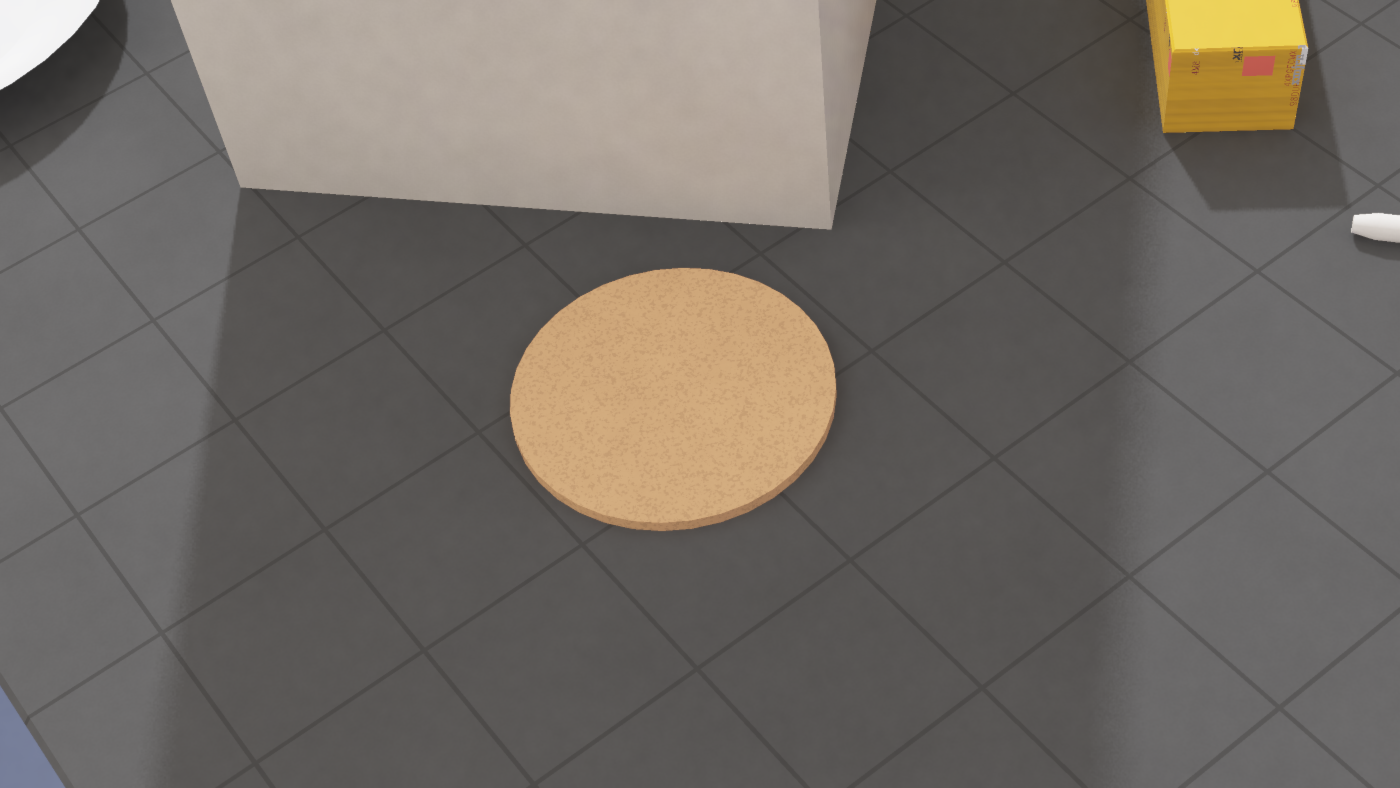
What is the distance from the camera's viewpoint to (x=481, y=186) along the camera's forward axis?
0.664m

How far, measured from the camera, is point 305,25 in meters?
0.621

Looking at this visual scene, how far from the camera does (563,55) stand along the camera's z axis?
611 mm

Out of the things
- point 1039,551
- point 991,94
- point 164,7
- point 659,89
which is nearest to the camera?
point 1039,551

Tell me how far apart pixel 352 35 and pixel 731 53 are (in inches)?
4.62

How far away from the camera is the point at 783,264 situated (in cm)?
64.2

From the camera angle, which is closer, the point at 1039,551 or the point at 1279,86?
the point at 1039,551

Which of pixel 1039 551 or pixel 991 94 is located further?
pixel 991 94

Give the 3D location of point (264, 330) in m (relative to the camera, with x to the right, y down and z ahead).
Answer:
(-0.137, -0.020, 0.644)

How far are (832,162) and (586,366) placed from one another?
101 millimetres

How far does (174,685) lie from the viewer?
0.563 metres

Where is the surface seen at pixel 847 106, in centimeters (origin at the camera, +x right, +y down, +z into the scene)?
(4.8, -9.3, 66.3)

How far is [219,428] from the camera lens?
24.41 inches

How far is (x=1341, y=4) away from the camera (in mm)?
694

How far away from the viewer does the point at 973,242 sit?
640 mm

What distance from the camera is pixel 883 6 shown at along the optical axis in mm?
714

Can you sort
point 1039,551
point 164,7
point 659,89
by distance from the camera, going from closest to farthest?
point 1039,551 < point 659,89 < point 164,7

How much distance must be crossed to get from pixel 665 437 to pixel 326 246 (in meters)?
0.144

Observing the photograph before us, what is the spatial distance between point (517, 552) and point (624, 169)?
13.5cm

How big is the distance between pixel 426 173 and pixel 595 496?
0.140 metres

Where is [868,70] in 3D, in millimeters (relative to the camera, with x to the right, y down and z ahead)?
(57, -110, 694)

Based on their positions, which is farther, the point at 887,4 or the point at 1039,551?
the point at 887,4

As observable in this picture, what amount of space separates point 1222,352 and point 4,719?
3.755ft
